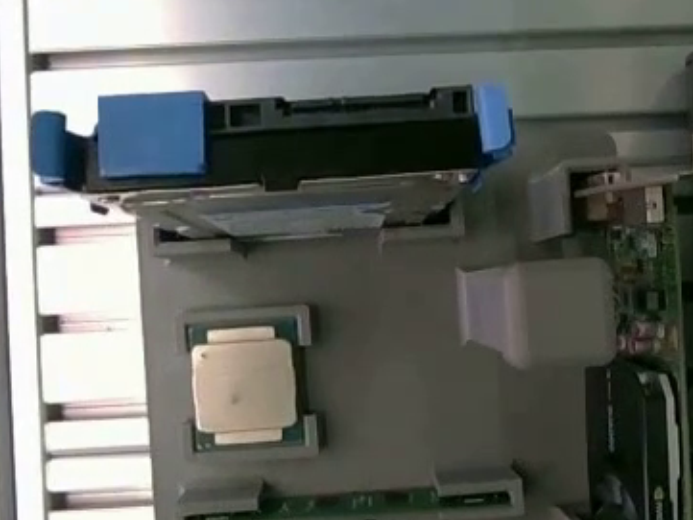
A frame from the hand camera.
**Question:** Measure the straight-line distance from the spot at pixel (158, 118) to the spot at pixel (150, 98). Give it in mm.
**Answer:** Roughly 5 mm in a straight line.

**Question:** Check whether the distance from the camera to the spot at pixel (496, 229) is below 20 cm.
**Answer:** No.

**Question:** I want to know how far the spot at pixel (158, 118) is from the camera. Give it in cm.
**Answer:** The camera is 18.7 cm from the spot at pixel (158, 118).

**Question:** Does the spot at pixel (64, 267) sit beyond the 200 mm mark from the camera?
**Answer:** Yes.

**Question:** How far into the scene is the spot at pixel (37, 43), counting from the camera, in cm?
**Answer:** 35.1 cm or so.

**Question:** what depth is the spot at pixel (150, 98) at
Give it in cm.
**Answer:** I'd say 18.8 cm.

